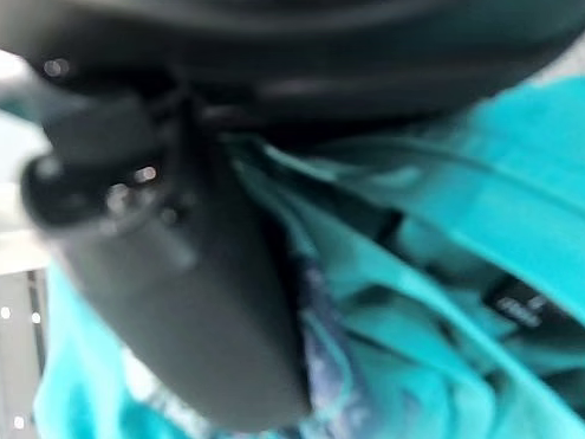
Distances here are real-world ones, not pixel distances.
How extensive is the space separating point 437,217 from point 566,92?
4.7 cm

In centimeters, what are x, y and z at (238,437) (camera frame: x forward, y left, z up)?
(9.3, 1.4, -5.7)

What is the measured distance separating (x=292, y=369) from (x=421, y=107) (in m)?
0.054

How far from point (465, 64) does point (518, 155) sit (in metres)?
0.033

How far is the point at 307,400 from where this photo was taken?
0.227 feet

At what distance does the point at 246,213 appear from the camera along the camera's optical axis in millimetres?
62

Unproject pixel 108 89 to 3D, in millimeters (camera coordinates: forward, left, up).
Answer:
(49, 24, 17)

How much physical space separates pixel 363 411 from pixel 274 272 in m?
0.033

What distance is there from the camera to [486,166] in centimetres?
7.5

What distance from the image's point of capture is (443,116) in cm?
7.8

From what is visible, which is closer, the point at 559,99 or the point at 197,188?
the point at 197,188

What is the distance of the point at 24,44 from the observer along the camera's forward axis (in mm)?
50

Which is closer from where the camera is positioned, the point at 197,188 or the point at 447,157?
the point at 197,188

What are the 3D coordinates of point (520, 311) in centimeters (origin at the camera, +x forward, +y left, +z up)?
(7.6, -5.0, -2.0)

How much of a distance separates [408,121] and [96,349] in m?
0.101

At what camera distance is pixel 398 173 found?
0.077 meters

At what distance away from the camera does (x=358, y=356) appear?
7.5 cm

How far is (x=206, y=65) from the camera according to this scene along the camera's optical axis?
5.3 centimetres

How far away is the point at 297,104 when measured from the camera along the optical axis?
5.9cm

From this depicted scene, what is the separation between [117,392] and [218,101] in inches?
3.38
